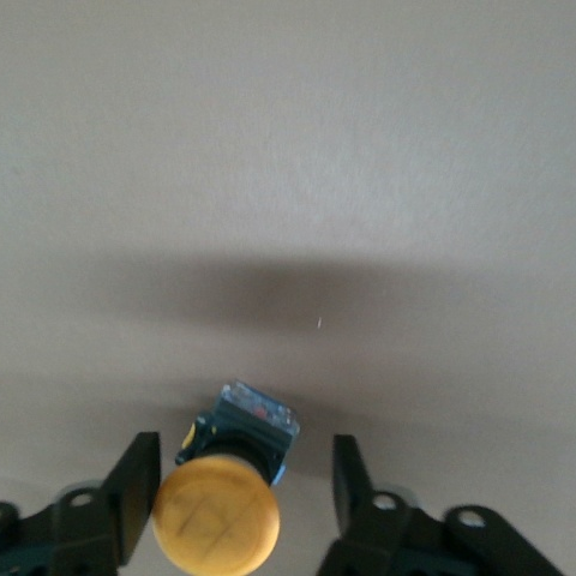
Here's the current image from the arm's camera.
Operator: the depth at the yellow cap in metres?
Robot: 0.133 meters.
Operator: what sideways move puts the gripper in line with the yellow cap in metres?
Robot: Left by 0.008 meters.
